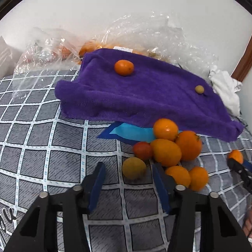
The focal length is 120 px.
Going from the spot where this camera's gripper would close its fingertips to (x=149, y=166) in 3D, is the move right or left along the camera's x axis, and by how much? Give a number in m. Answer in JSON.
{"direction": "right", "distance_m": 0.024}

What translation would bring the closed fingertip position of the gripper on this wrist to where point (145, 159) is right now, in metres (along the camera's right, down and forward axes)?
(0.018, -0.007, 0.001)

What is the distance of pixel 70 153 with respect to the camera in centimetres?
12.0

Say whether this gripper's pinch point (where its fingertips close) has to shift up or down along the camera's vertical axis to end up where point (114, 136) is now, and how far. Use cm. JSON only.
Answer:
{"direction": "up", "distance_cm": 3.2}

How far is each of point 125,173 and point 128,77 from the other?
19.8cm

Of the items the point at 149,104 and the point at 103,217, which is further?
the point at 149,104

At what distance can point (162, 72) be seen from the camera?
29.6cm

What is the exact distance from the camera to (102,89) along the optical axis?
0.568 feet

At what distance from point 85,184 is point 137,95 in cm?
16.5

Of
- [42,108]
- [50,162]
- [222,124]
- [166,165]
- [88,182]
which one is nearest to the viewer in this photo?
[88,182]

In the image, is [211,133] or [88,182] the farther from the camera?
[211,133]

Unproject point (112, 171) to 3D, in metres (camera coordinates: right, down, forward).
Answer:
(-0.014, 0.048, 0.120)

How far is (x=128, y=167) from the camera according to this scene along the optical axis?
0.113 metres

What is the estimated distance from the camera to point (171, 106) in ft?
0.506

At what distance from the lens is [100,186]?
0.087 meters

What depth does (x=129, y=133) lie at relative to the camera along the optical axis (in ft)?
0.517

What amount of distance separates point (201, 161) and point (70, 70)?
0.300 metres

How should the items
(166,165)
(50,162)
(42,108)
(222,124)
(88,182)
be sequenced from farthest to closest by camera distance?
(222,124) → (42,108) → (166,165) → (50,162) → (88,182)

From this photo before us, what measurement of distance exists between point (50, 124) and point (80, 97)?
0.056 metres

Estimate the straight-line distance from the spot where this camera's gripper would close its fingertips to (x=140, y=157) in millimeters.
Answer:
16

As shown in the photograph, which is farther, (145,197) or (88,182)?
(145,197)

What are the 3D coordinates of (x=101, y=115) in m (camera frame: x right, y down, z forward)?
(-0.032, -0.014, 0.152)

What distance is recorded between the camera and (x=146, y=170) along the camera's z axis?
130mm

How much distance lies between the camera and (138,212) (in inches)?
3.81

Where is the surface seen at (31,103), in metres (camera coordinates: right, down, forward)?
(-0.158, -0.041, 0.151)

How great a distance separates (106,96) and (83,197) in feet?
0.350

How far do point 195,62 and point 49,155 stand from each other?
51.9 centimetres
